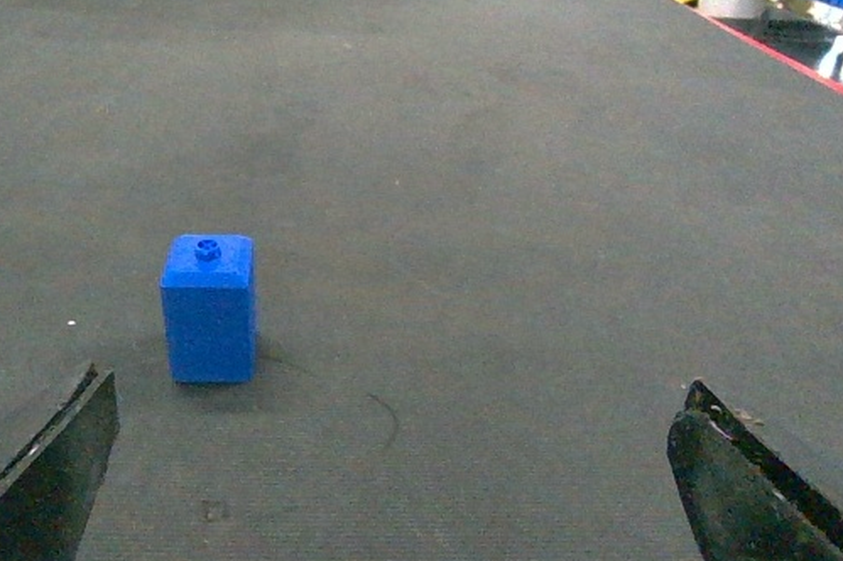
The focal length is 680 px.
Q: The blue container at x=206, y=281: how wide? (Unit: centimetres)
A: About 4.7 cm across.
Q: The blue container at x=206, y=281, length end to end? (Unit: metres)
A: 0.083 m or so.
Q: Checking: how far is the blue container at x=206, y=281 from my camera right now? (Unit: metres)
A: Depth: 0.352 m.
